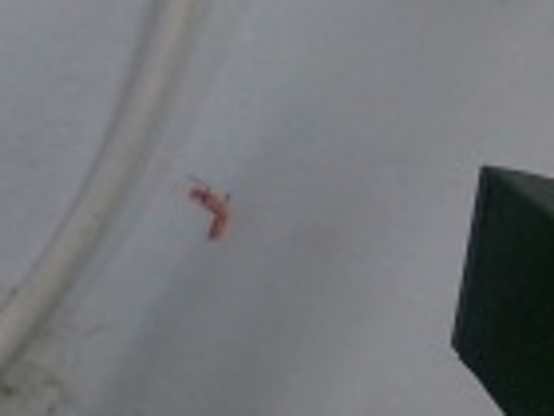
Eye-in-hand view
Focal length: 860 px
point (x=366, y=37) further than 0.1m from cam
yes
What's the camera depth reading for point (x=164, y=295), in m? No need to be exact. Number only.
0.18
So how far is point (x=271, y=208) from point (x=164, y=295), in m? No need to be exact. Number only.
0.03
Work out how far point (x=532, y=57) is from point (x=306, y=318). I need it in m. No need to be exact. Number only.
0.07
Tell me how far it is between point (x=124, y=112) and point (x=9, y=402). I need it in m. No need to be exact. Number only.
0.06
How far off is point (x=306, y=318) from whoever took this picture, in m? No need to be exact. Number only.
0.18
